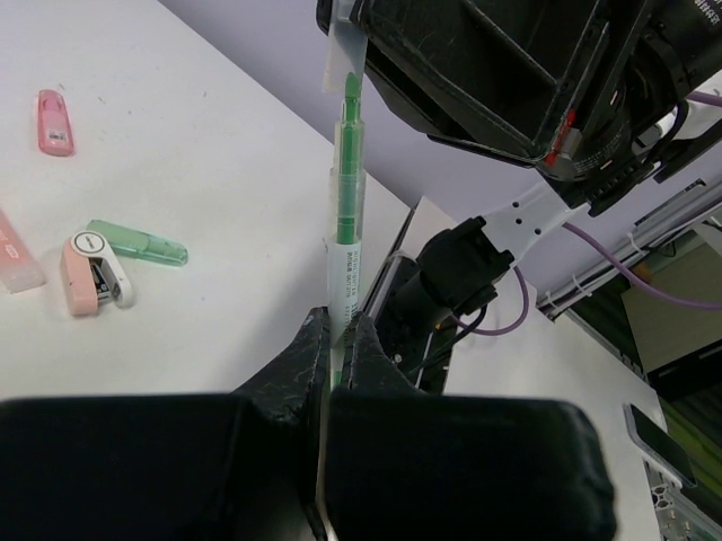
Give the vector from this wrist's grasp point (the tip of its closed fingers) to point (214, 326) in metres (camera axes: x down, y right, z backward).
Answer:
(0.030, -0.125, -0.247)

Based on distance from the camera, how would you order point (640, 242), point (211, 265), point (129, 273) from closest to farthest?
point (129, 273)
point (211, 265)
point (640, 242)

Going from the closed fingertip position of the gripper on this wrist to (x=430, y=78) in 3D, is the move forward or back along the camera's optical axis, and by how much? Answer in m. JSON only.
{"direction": "back", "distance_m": 0.031}

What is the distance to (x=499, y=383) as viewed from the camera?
1.950 feet

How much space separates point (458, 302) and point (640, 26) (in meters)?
0.33

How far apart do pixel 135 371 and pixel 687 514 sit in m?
0.77

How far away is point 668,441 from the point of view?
0.74 m

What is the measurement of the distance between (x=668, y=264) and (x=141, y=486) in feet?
13.09

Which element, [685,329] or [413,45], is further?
[685,329]

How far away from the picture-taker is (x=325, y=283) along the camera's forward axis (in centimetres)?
51.4

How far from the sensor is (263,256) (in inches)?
18.98

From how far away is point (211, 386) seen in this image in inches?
14.25

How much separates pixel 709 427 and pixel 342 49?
3905 millimetres

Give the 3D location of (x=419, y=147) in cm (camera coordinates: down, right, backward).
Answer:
(-20.8, 9.5, -72.2)

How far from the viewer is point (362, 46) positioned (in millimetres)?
109

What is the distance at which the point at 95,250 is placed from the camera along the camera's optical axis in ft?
1.13

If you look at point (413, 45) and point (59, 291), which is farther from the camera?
point (59, 291)

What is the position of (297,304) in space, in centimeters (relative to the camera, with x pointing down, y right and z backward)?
(3.2, -6.7, -46.9)

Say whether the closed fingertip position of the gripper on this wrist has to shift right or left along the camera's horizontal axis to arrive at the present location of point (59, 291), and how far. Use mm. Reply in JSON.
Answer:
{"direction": "left", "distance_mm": 225}

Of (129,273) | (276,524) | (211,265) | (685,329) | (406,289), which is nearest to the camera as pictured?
(276,524)

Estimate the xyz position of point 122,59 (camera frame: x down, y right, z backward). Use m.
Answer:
(-0.267, -0.296, -0.543)

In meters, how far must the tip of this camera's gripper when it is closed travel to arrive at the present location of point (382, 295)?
0.40

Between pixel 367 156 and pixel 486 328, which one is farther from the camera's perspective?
pixel 367 156

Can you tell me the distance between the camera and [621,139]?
23.4 cm

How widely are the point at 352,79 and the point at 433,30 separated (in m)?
0.03

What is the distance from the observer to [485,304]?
483mm

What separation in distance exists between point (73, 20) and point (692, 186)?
2.799 ft
